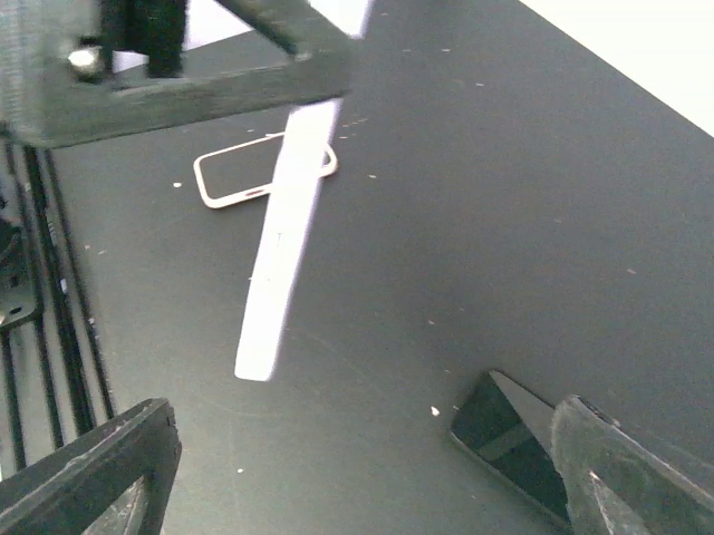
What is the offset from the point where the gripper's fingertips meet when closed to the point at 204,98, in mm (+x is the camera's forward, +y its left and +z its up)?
(27, 44, 81)

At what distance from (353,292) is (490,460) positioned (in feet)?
0.60

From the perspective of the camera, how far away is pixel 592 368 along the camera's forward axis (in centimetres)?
37.5

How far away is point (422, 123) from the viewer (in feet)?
1.76

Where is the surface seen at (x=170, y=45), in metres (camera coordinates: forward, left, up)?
(0.158, 0.066, 0.082)

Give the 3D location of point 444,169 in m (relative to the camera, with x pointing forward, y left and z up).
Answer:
(0.496, -0.104, 0.112)

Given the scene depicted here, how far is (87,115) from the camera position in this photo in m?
0.11

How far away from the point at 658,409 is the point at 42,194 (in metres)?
0.65

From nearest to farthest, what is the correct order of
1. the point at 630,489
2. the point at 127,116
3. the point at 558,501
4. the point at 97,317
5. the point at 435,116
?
the point at 630,489
the point at 127,116
the point at 558,501
the point at 97,317
the point at 435,116

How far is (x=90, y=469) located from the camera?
0.07 metres

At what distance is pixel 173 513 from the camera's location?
324mm

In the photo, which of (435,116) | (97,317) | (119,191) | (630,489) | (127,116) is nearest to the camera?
(630,489)

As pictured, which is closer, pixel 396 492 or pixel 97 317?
pixel 396 492

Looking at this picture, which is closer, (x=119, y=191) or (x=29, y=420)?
(x=29, y=420)

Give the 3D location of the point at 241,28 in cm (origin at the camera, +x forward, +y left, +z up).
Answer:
(64.3, 16.5, 35.7)

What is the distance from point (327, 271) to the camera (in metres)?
0.43

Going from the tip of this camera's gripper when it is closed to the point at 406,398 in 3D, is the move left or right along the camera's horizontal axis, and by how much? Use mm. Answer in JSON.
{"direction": "right", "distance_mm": 42}

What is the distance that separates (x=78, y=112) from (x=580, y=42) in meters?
0.71

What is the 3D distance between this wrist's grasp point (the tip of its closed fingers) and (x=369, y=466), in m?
0.27

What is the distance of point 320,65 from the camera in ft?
0.43

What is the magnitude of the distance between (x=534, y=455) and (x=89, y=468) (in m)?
0.35

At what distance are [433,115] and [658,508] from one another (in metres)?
0.54

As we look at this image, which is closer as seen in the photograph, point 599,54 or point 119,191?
point 119,191

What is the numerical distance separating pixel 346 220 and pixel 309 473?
246mm

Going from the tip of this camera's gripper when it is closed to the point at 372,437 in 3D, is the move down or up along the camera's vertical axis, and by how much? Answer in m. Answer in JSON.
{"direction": "down", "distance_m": 0.102}

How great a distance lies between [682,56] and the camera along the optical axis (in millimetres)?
517

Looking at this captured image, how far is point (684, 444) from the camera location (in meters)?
0.34
